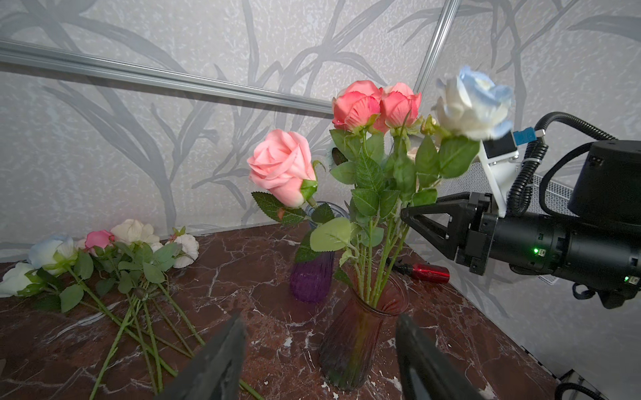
In the direction the gripper is pointing, how far off is the purple vase located at [310, 280]? Use inches. No need to be exact.
The purple vase located at [310, 280]: 13 in.
Relative to the gripper, is the purple vase located at [310, 280] on the left? (Y/N)
Y
